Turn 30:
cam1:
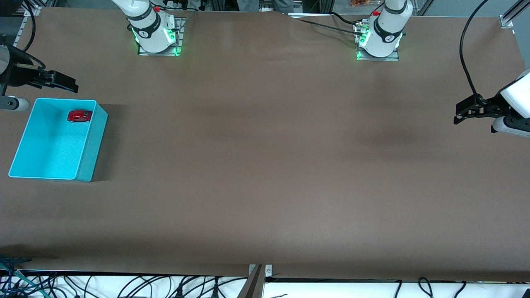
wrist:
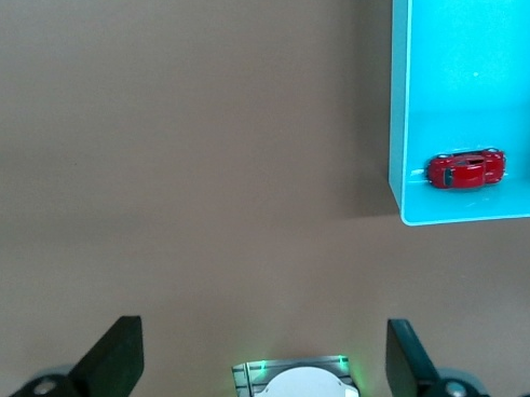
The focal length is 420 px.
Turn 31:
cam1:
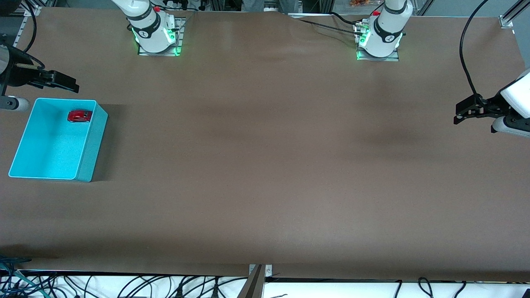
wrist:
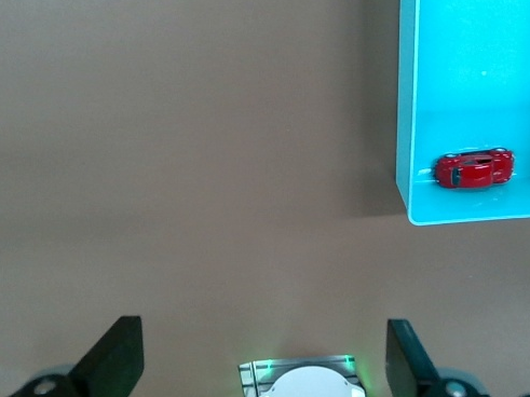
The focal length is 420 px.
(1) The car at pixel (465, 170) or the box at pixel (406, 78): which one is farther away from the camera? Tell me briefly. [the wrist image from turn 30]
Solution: Probably the car.
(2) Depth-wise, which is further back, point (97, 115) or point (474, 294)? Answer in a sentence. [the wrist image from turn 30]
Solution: Point (474, 294) sits farther back.
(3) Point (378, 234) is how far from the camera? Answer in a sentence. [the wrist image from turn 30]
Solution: That's 62.4 cm.
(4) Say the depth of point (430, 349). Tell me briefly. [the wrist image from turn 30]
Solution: Estimated at 71.3 cm.
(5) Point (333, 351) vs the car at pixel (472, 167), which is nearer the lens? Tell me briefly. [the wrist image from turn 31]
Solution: Should be the car at pixel (472, 167).
